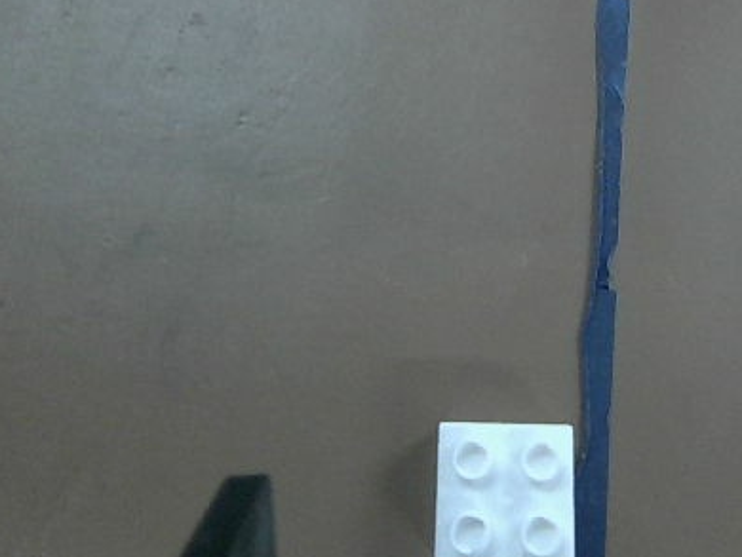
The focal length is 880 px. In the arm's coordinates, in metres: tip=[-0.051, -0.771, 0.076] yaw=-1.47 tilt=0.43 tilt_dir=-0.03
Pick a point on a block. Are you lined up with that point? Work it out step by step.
Block: at (503, 508)
Where the gripper would land: (515, 495)
Offset right in the picture ≈ -0.003 m
Offset up in the picture ≈ -0.004 m
Picture right, in the arm's axes = (cos(yaw), sin(yaw)) = (cos(-1.47), sin(-1.47)) = (0.101, -0.995)
Picture up, in the arm's axes = (-sin(yaw), cos(yaw)) = (0.995, 0.101)
Move = offset right × picture right + offset up × picture up = -0.003 × (0.101, -0.995) + (-0.004) × (0.995, 0.101) = (-0.004, 0.003) m
New position = tip + move = (-0.051, -0.771) + (-0.004, 0.003) = (-0.055, -0.768) m
Length of the move = √((-0.004)² + 0.003²) = 0.005 m
Lined up (within 0.02 m)? 0.005 < 0.02, so yes
